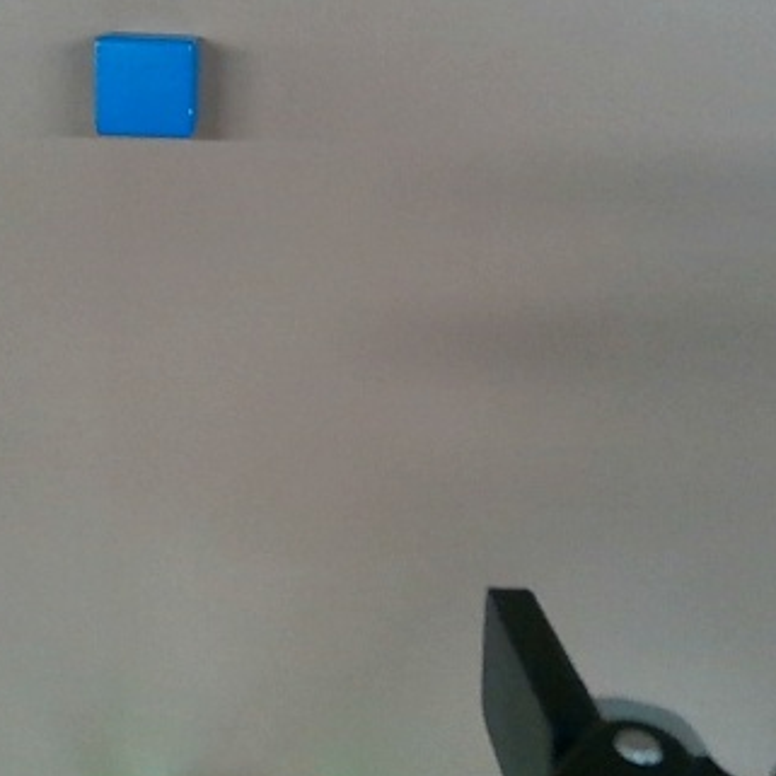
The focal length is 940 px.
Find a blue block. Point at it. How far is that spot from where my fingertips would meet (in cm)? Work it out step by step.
Where the fingertips would meet: pixel (220, 607), depth ≈ 16.4 cm
Blue block: pixel (148, 71), depth ≈ 47.7 cm
Forward = object depth - fingertip depth = 47.7 - 16.4 = 31.3 cm
Right of the fingertips ≈ -5.7 cm
Down from the fingertips ≈ -16.0 cm
Straight-line distance = sqrt(forward^2 + right^2 + down^2) = sqrt(31.3^2 + (-5.7)^2 + (-16.0)^2) = 35.6 cm
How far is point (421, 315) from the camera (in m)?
0.568
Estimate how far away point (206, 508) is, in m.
0.608
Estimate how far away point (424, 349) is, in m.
0.575
